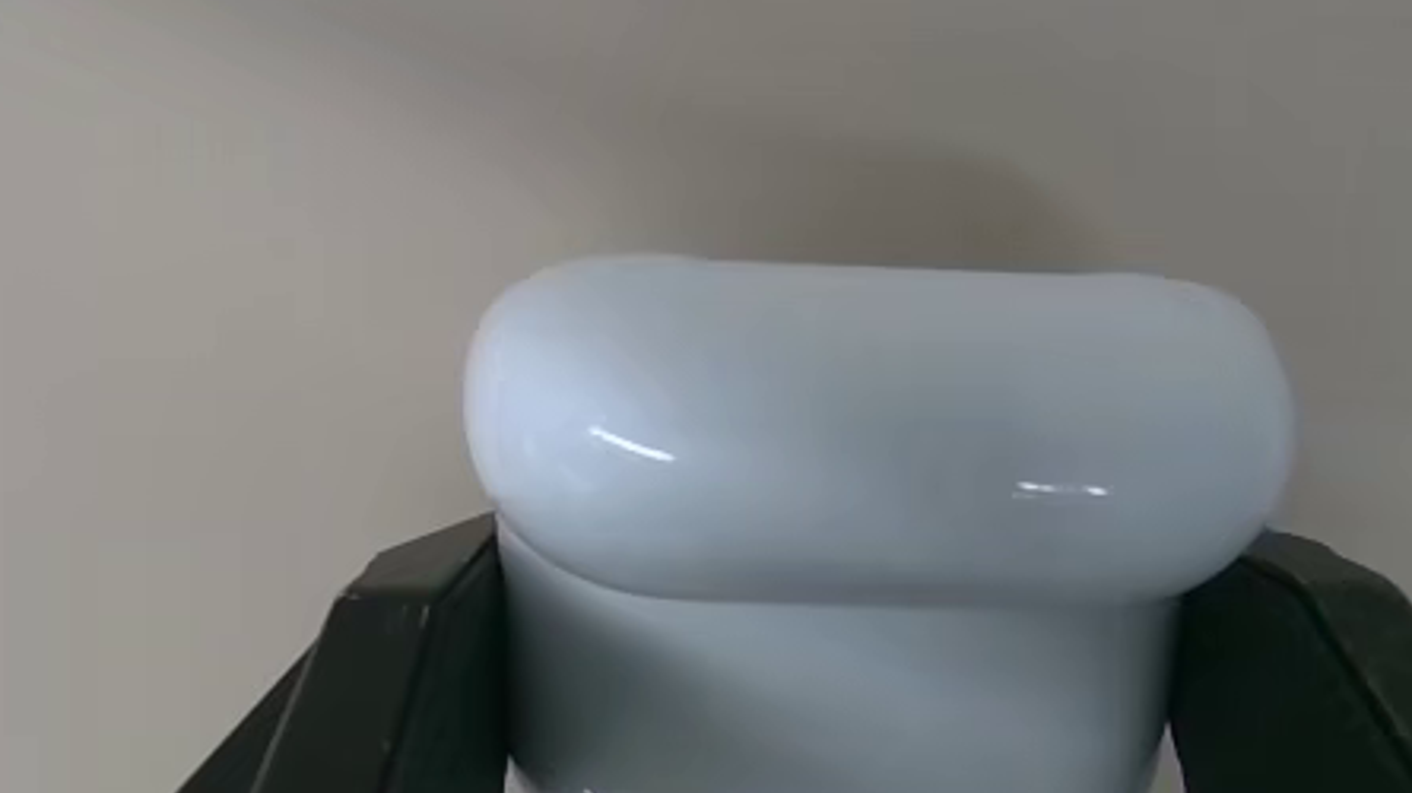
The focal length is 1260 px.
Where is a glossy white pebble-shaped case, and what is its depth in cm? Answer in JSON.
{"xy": [858, 537], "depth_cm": 7.4}
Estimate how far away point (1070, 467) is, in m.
0.073
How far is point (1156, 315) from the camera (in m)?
0.077
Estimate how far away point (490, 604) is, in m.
0.086
